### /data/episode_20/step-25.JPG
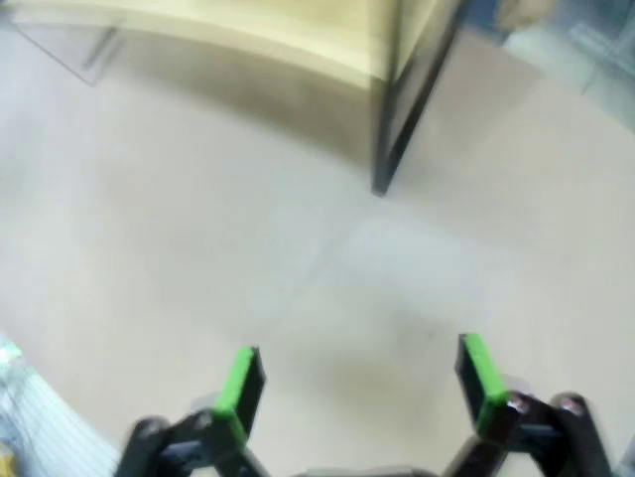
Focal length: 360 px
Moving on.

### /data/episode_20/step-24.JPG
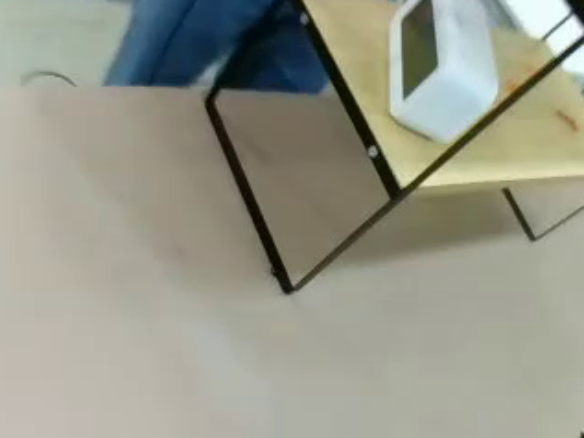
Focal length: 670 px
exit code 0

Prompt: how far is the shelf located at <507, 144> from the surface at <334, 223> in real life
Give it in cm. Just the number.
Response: 18.0

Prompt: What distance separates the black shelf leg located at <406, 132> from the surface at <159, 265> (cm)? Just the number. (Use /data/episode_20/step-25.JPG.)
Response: 27.6

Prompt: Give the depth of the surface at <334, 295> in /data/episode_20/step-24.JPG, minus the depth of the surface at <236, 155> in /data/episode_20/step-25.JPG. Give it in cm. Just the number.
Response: 25.4

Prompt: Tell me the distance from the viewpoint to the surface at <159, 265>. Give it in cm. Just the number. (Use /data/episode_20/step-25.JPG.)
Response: 33.9

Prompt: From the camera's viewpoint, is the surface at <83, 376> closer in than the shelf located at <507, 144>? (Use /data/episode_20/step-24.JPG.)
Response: Yep

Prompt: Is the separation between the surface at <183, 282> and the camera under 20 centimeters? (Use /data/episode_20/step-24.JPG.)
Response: Nope

